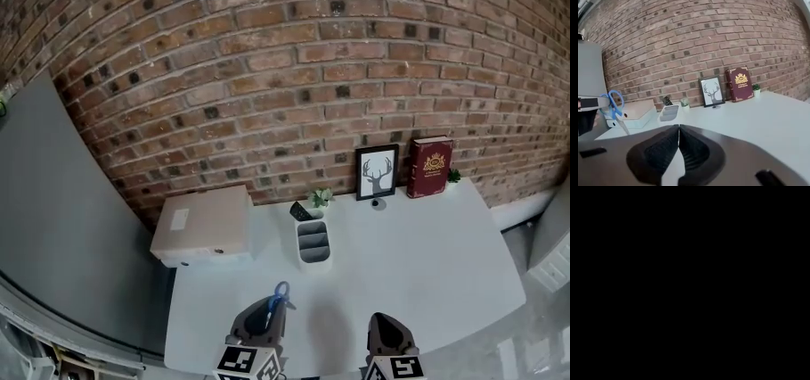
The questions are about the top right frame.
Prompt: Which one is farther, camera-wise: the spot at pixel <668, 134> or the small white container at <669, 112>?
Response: The small white container at <669, 112>

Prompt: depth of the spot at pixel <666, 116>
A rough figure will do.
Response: Roughly 39 centimeters

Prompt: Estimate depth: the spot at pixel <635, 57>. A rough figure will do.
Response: Roughly 53 centimeters

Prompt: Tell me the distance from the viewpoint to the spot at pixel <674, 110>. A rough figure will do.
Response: Roughly 43 centimeters

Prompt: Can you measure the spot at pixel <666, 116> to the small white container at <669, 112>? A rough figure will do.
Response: Roughly 3 centimeters

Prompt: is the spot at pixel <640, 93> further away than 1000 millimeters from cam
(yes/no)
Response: No

